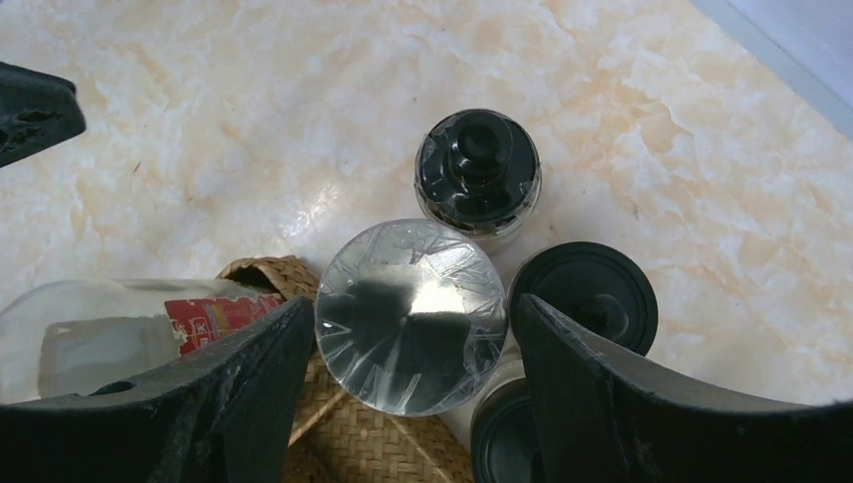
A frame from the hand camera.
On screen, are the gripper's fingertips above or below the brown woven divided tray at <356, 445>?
above

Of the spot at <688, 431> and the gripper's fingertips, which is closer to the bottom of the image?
the spot at <688, 431>

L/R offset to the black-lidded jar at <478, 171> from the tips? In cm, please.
right 2.5 cm

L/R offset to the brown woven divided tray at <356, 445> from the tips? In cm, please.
left 4.5 cm

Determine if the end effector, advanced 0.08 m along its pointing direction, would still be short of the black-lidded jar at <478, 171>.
no

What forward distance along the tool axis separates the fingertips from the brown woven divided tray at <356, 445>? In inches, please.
0.3 in

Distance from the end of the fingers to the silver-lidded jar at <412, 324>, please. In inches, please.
0.3 in

